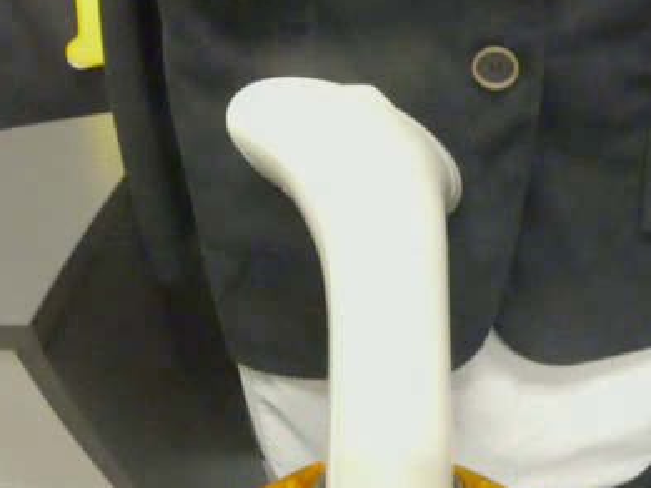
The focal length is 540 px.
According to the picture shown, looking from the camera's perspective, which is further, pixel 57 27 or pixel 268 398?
pixel 57 27

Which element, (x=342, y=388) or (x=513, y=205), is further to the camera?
(x=513, y=205)

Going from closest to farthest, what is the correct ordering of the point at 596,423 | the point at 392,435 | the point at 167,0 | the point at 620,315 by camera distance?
the point at 392,435 → the point at 167,0 → the point at 620,315 → the point at 596,423

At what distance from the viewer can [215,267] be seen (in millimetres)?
306

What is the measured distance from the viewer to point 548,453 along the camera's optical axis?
1.033ft

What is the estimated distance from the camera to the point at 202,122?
0.27 m

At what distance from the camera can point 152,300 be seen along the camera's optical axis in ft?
1.21

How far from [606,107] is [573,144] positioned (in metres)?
0.03

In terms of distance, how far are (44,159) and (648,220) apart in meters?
0.40

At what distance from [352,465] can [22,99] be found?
800 millimetres

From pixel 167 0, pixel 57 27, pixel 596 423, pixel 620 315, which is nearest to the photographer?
pixel 167 0

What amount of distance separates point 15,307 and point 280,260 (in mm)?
143

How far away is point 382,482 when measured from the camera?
4.32 inches

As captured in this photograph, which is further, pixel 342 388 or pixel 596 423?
pixel 596 423

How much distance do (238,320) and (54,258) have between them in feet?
0.40

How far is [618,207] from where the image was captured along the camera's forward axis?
248 millimetres

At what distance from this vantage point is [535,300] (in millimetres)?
277

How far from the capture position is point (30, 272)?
22.9 cm

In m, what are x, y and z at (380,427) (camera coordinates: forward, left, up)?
(0.118, -0.012, -0.049)

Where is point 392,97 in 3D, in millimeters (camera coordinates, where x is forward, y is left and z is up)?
(246, -30, 80)

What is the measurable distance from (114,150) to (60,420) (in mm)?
215

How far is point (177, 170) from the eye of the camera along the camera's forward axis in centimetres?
31.9

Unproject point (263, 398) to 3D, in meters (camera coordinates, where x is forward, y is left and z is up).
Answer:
(0.354, 0.045, -0.121)
